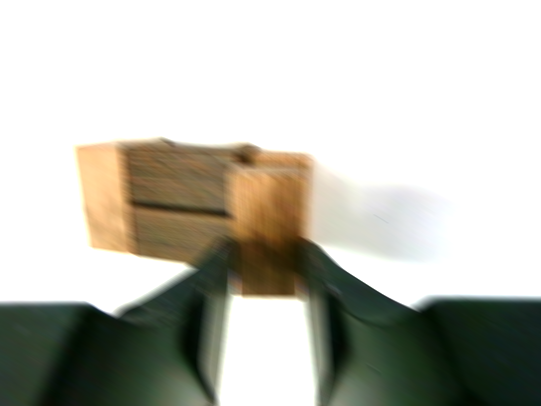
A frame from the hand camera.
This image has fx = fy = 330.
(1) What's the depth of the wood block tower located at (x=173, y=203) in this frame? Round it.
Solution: roughly 16 centimeters
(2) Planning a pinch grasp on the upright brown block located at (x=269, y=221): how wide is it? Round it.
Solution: roughly 3 centimeters
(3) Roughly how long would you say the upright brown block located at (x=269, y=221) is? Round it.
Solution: roughly 6 centimeters
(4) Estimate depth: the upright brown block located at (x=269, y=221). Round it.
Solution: roughly 14 centimeters
